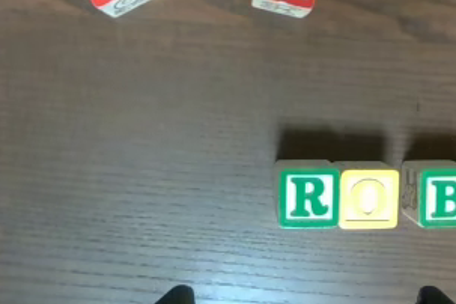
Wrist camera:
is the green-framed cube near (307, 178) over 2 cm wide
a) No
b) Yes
b

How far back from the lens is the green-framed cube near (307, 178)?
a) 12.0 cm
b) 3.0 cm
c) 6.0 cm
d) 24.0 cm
d

